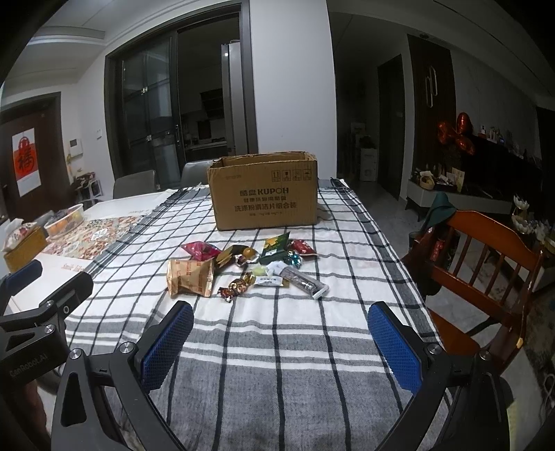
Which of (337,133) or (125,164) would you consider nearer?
(337,133)

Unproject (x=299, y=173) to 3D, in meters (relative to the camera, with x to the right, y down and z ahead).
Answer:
(0.038, -0.134, 0.427)

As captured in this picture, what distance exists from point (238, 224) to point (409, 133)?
2.658m

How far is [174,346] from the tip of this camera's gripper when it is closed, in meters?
0.071

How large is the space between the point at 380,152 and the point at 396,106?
38.50 inches

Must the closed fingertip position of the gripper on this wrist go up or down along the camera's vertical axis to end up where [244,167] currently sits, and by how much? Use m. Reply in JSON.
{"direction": "up", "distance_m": 0.182}

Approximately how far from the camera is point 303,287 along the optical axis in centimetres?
30.2

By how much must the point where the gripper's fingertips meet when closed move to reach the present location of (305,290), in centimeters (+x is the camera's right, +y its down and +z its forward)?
(3.5, 3.8, 17.3)

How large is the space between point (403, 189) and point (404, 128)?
2.750 feet

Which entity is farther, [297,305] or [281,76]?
[281,76]

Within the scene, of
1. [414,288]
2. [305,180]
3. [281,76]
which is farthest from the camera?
[281,76]

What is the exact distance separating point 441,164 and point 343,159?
1.872 metres

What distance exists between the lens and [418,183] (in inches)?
79.06

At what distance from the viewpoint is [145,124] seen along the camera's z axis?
1520 millimetres

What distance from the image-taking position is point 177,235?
19.42 inches

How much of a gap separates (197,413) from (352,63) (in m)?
4.310

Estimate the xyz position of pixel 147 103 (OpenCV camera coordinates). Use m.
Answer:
(-1.249, -1.271, 1.414)

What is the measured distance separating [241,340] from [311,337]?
8.5 cm

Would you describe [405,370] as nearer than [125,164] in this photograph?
Yes

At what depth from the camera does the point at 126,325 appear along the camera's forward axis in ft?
0.799

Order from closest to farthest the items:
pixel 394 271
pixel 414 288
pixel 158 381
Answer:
pixel 158 381 < pixel 414 288 < pixel 394 271

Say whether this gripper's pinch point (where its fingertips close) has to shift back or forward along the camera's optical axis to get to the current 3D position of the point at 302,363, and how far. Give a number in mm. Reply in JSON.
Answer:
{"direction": "forward", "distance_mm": 78}

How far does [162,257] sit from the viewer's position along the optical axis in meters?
0.408

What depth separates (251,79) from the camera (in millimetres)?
1255

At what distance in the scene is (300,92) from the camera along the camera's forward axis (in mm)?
1286

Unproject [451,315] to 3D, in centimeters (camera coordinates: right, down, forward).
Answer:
(102.9, 46.2, 92.6)

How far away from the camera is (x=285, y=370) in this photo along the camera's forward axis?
20.0 centimetres
